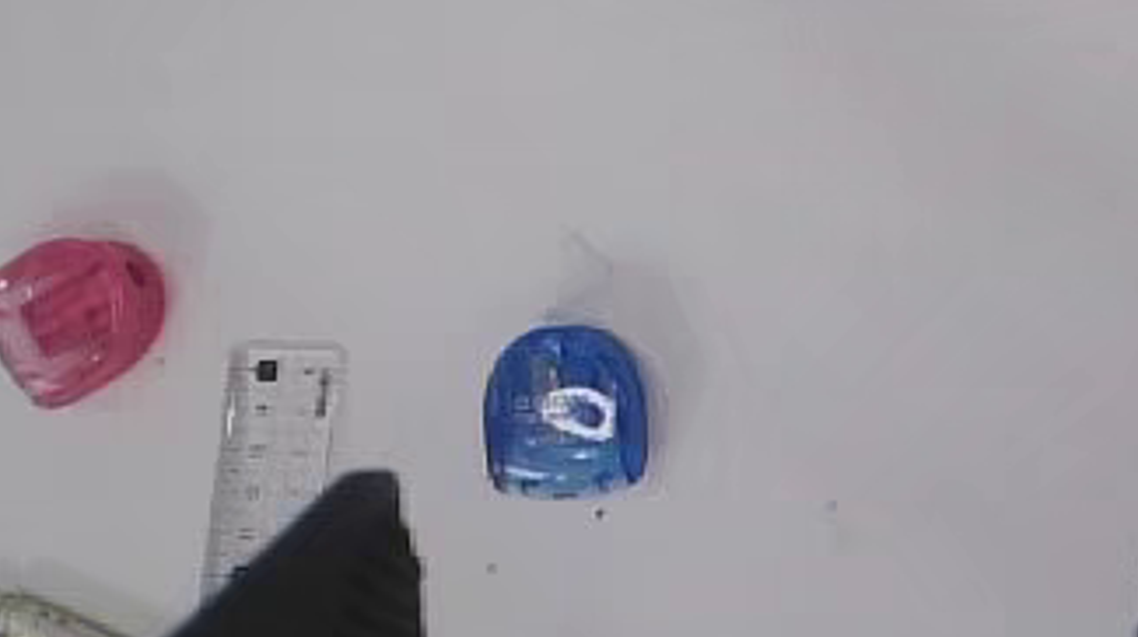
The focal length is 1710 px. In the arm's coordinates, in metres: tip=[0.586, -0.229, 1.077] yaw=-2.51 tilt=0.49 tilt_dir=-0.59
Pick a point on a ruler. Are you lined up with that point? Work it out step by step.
Ruler: at (285, 386)
Spot straight below the gripper: (967, 291)
Error right in the image ≈ -0.170 m
Error up in the image ≈ -0.024 m
Image right, in the arm's axes = (cos(yaw), sin(yaw)) = (cos(-2.51), sin(-2.51)) = (-0.807, -0.590)
Image up, in the arm's axes = (-sin(yaw), cos(yaw)) = (0.590, -0.807)
Move = error right × image right + error up × image up = -0.170 × (-0.807, -0.590) + (-0.024) × (0.590, -0.807) = (0.123, 0.120) m
Target = tip + move = (0.586, -0.229) + (0.123, 0.120) = (0.709, -0.109) m
Length of the move = √(0.123² + 0.120²) = 0.172 m
Lined up (within 0.02 m)? 0.172 ≥ 0.02, so no
